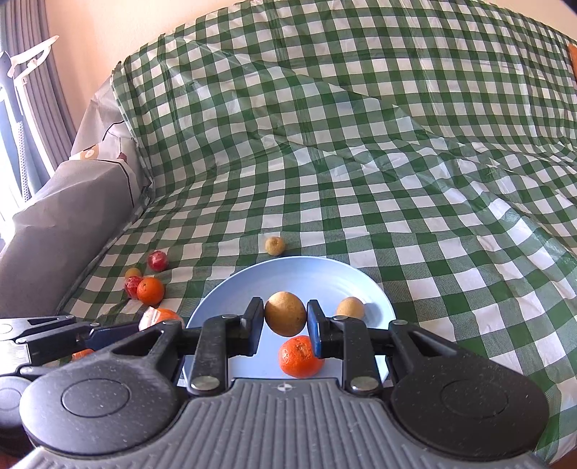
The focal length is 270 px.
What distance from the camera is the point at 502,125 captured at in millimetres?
464

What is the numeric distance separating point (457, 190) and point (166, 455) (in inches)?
18.93

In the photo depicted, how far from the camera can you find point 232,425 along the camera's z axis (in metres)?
0.043

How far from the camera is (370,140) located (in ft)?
1.708

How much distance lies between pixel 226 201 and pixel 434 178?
390 millimetres

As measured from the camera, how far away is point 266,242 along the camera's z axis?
36.6 centimetres

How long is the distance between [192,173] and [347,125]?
0.379 meters

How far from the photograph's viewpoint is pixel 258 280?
1.008ft

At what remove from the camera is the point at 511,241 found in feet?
0.910

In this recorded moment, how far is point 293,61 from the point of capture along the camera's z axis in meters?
0.507

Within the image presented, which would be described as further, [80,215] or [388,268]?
[80,215]

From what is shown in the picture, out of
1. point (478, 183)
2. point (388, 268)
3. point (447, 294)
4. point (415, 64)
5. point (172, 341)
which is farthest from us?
point (415, 64)

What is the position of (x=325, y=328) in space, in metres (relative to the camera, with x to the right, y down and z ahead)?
(0.016, 0.033, 0.099)

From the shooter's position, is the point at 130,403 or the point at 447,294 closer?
the point at 130,403

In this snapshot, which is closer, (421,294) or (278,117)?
(421,294)

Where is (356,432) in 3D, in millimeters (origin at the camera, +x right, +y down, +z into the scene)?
(14, 36, 41)

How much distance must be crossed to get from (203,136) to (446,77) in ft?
1.980

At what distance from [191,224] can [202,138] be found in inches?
9.33

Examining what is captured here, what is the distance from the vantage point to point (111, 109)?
1.913 feet

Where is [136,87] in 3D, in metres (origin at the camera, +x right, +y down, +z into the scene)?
(-0.396, -0.412, 0.557)

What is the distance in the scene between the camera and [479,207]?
0.346m

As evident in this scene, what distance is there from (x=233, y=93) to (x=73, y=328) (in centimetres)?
57.2

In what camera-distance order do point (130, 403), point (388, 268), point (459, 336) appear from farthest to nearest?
point (388, 268)
point (459, 336)
point (130, 403)
